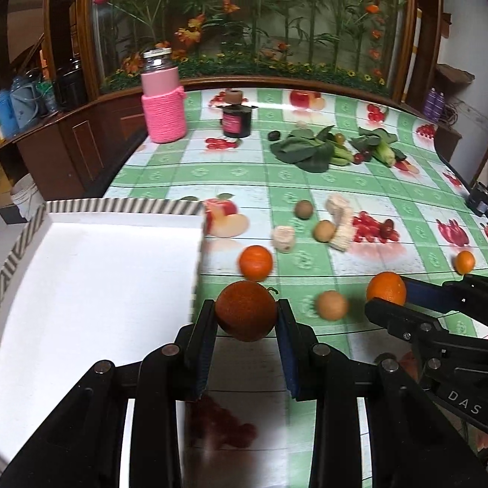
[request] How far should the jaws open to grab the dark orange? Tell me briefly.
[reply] The span of the dark orange from edge to edge is 3.0 cm.
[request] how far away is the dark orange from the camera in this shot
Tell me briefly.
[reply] Looking through the camera, the dark orange is about 10.2 cm away.
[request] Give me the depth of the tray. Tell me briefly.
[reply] The tray has a depth from the camera of 18.4 cm.
